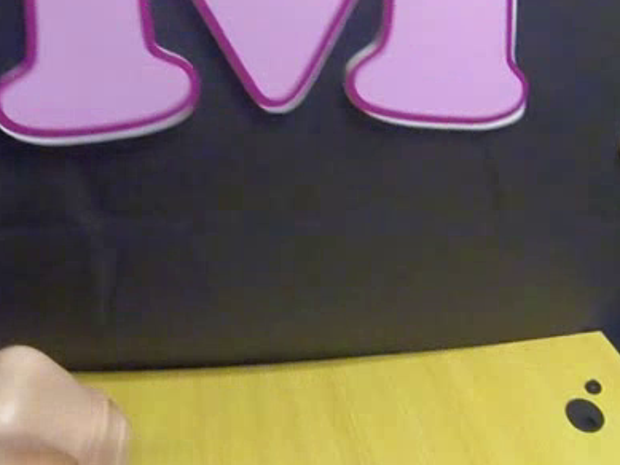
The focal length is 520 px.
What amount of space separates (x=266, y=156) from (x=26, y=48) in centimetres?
16.9

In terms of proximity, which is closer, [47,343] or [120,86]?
[120,86]

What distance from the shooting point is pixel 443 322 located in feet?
1.734

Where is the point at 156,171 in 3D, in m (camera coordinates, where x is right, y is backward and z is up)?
(-0.096, -0.321, 0.046)

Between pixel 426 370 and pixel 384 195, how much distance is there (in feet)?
0.908

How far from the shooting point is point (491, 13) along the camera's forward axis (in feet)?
1.042

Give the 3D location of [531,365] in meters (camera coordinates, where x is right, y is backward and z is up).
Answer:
(0.292, -0.594, -0.170)

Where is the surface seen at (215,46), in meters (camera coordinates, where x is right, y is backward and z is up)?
(-0.046, -0.278, 0.122)

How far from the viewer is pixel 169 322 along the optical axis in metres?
0.425

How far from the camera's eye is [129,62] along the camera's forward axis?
26.4 cm

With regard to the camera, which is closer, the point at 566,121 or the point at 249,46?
the point at 249,46

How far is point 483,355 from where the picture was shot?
595 mm

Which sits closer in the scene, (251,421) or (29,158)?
(29,158)

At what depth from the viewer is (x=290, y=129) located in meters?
0.331

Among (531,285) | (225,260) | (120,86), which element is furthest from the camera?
(531,285)

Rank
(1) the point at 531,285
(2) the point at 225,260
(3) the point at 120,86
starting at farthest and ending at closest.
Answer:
(1) the point at 531,285 → (2) the point at 225,260 → (3) the point at 120,86

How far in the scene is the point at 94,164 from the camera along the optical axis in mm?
302

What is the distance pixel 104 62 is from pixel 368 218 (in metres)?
0.230

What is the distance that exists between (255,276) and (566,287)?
0.379 meters

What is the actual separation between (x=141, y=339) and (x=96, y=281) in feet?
0.308

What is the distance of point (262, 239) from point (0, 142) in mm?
200

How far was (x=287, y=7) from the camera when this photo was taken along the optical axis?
0.274 metres

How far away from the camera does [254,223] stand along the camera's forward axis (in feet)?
1.225
